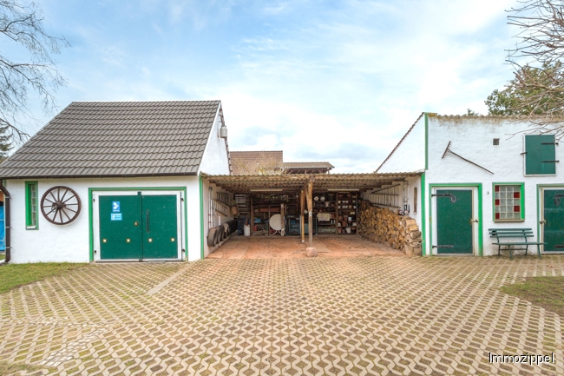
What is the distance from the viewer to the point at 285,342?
10.6 feet

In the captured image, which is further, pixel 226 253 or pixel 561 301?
pixel 226 253

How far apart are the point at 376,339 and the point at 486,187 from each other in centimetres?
725

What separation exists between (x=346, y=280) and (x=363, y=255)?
2.84 meters

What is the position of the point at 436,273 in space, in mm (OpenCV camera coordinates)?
(3730, 2069, 6262)

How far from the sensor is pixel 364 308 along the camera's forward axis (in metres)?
4.22

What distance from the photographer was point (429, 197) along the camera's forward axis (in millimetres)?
8086

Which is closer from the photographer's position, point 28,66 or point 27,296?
point 27,296

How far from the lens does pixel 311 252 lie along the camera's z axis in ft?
27.3

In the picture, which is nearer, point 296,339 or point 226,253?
point 296,339

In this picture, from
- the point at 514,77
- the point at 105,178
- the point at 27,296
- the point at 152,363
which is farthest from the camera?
the point at 105,178

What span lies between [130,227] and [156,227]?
0.78 metres

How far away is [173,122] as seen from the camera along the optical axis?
9711 millimetres

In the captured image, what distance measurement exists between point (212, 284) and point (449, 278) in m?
5.33

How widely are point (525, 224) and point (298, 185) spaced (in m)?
7.51

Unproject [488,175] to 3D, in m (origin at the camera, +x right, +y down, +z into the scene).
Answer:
(6.37, -0.38, 8.04)

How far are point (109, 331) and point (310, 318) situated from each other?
279 centimetres

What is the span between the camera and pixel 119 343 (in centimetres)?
324

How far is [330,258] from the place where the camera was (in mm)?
8078

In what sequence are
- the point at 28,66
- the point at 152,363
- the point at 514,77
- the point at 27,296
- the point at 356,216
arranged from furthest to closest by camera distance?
the point at 356,216, the point at 28,66, the point at 27,296, the point at 514,77, the point at 152,363

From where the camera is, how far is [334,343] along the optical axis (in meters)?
3.18

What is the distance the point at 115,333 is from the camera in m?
3.48

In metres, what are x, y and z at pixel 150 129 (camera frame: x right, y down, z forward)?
(-4.76, -2.10, 9.41)
